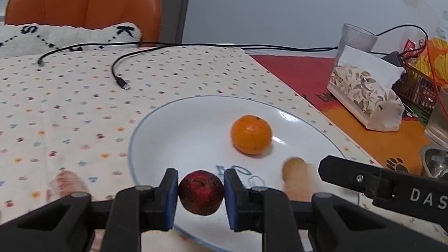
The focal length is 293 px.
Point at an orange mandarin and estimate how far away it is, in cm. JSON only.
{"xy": [251, 135], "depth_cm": 28.8}
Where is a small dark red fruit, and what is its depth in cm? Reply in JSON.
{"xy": [201, 192], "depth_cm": 13.2}
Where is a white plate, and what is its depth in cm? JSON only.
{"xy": [174, 127], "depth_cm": 29.0}
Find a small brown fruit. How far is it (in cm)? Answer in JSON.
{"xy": [294, 169], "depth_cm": 26.1}
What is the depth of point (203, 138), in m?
0.304
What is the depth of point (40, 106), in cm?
31.8
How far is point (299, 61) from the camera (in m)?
0.651
